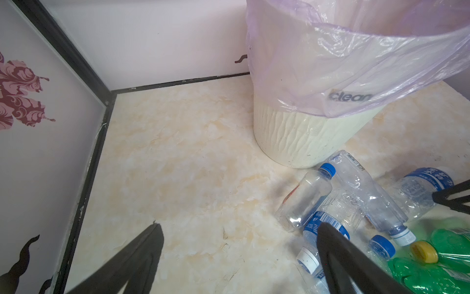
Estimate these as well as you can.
1. What are the components, in m, of the vector that starts at the fingertips and ends at the green bottle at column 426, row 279? Use camera axes x right, y down, z forward.
(0.288, 0.148, 0.156)
